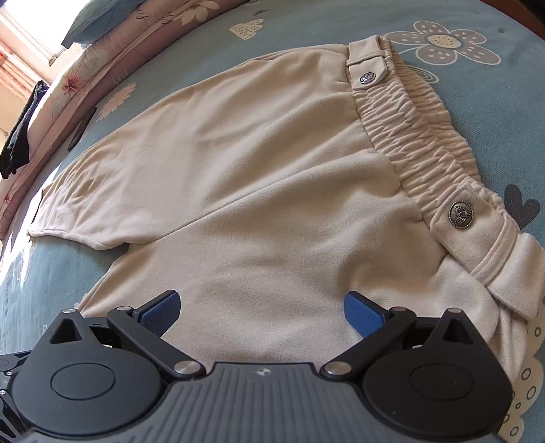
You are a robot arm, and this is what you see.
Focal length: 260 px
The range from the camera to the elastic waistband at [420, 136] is 15 centimeters.
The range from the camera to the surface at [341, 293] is 14 centimeters.
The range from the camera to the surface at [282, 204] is 18 centimeters.
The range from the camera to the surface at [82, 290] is 26 centimeters.
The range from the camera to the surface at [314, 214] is 17 centimeters.
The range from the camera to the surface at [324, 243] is 16 centimeters.
